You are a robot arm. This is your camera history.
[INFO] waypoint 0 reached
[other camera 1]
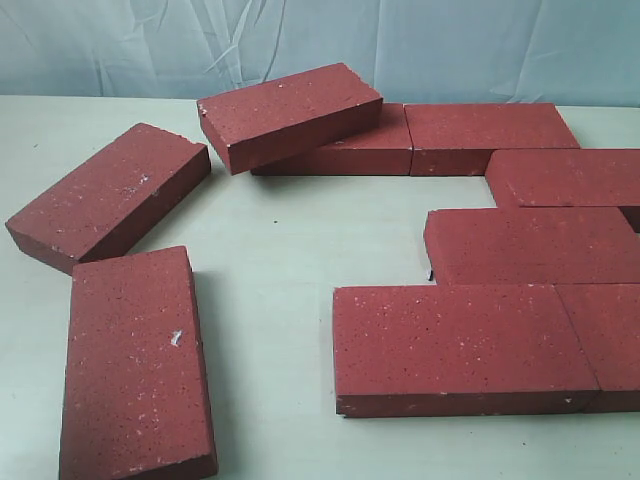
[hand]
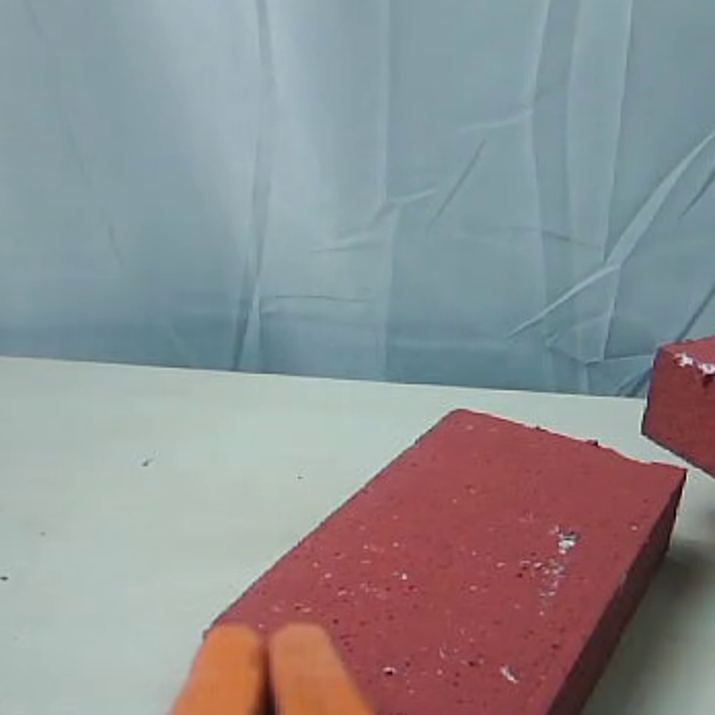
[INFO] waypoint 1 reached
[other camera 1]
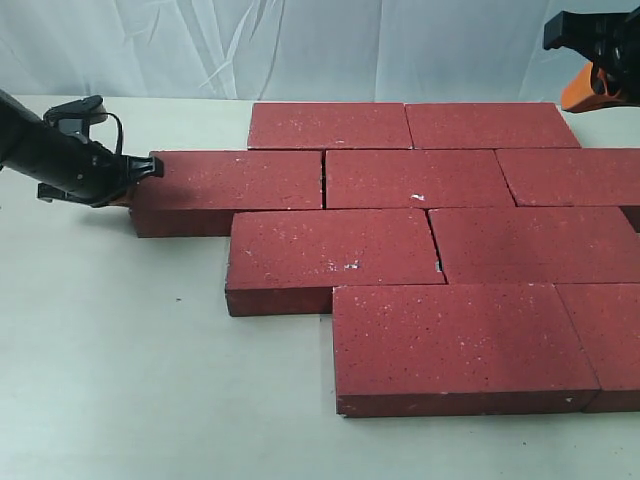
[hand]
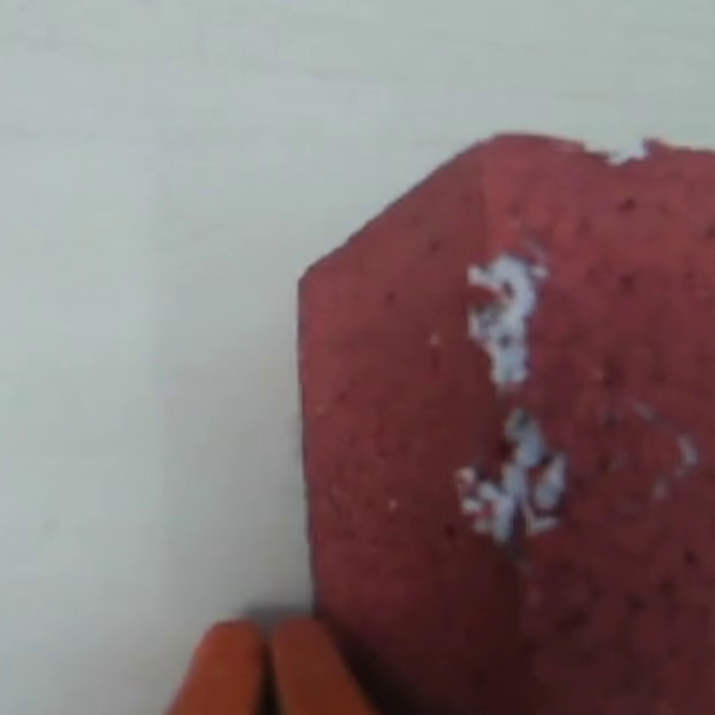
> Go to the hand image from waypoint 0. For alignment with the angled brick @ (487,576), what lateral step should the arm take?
9.1 cm to the right
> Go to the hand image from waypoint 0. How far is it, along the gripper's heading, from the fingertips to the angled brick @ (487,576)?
~26.0 cm
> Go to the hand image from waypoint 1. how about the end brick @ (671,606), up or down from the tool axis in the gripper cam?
up
